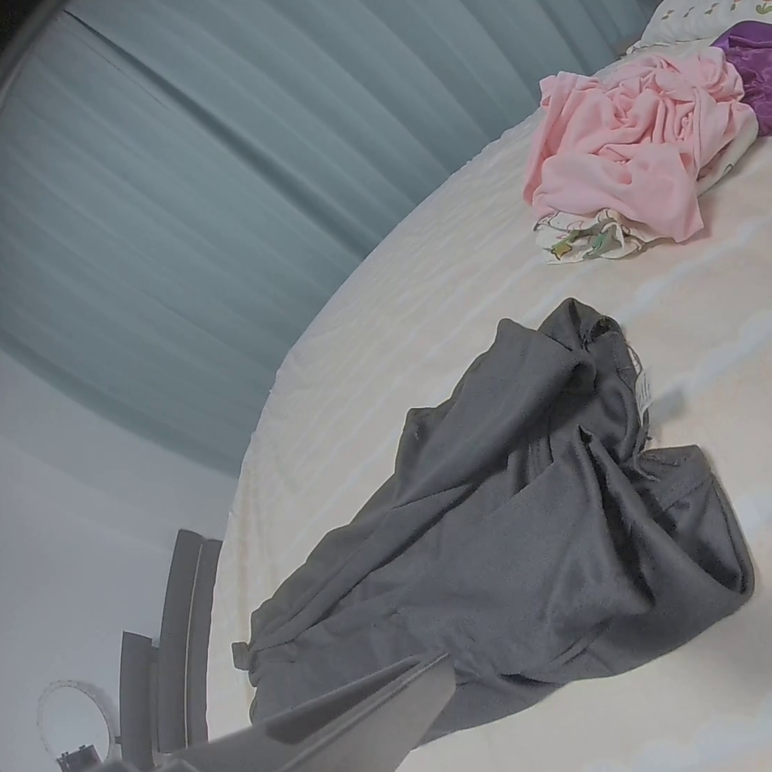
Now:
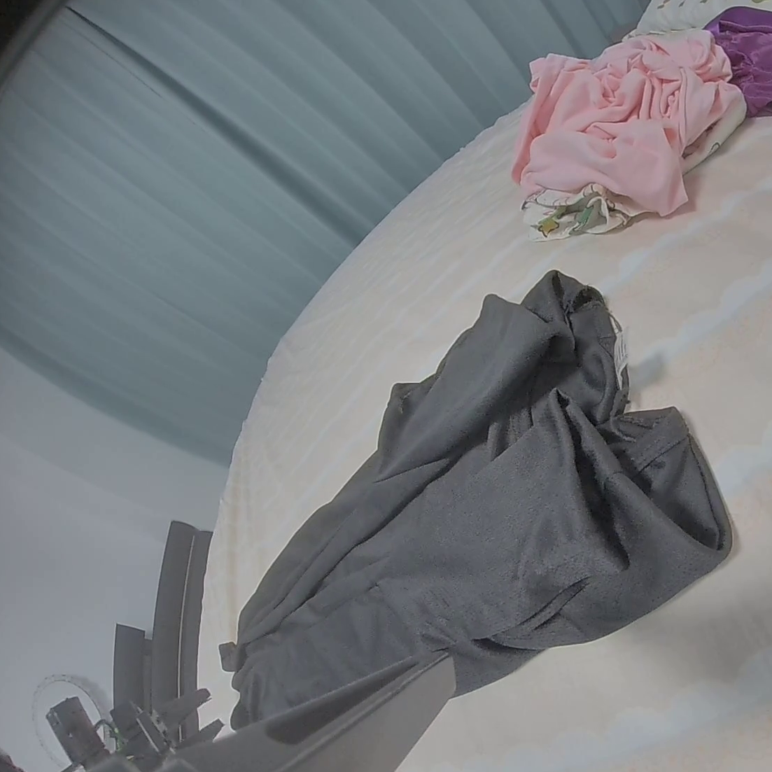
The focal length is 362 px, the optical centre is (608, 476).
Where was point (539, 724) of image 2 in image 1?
[565, 753]
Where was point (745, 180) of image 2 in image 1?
[760, 205]
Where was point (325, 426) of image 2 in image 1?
[337, 445]
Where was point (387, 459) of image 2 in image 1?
[404, 485]
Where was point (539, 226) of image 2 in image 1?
[552, 249]
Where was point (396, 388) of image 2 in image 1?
[411, 413]
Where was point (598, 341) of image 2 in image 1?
[617, 374]
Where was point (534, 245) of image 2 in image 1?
[547, 268]
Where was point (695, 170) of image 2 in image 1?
[708, 192]
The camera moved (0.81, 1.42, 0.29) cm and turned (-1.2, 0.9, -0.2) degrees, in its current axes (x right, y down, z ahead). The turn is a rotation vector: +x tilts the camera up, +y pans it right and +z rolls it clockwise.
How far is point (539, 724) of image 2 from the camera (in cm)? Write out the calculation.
Match in image 1: (565, 753)
Lens distortion: too large to triangulate
Estimated depth: about 14.2 cm
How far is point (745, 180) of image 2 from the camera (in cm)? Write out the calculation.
Match in image 1: (760, 205)
Lens distortion: too large to triangulate
Estimated depth: about 20.7 cm
